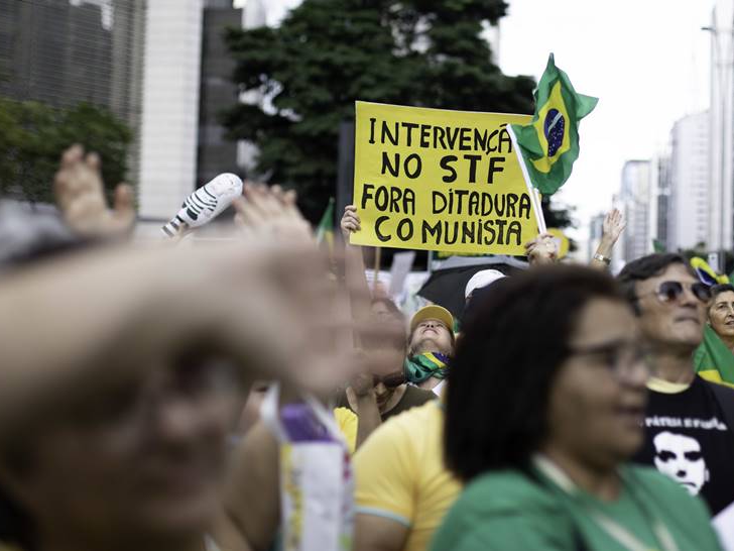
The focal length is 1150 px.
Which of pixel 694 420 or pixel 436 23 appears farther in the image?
pixel 436 23

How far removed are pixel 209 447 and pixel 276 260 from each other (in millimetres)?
241

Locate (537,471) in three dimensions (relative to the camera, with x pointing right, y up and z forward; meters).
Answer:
(0.31, -0.36, 2.09)

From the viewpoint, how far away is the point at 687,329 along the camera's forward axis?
11.4ft

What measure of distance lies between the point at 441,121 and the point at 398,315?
4789 mm

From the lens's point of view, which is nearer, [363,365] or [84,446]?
[84,446]

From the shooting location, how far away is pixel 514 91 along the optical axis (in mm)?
28395

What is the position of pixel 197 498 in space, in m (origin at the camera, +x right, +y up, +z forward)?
(-0.19, -0.25, 1.29)

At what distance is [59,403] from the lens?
1.08 metres

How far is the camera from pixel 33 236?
134 centimetres

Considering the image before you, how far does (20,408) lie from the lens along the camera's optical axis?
1.05 meters

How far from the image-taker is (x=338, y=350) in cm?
154

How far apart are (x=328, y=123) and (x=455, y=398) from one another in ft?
85.0

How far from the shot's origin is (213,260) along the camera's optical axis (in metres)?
1.15

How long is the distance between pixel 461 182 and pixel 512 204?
0.35 meters

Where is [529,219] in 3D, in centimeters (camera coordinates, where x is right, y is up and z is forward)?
(101, 35, 714)

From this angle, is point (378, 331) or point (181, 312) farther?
point (378, 331)

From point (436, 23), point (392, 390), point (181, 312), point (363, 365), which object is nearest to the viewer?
point (181, 312)

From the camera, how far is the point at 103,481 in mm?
1249

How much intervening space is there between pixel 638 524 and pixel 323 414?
0.61 metres

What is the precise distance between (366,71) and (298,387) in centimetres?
2755

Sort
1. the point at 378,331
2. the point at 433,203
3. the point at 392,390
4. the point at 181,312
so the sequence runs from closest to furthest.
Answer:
1. the point at 181,312
2. the point at 378,331
3. the point at 392,390
4. the point at 433,203

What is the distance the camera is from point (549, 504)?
2.00 metres
